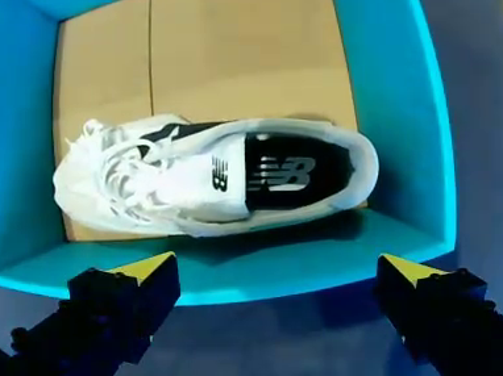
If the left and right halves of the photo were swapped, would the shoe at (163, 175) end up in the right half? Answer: yes
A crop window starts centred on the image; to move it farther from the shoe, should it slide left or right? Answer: right
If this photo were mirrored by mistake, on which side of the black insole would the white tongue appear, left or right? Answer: right
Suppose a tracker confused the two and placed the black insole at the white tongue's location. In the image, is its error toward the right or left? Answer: left
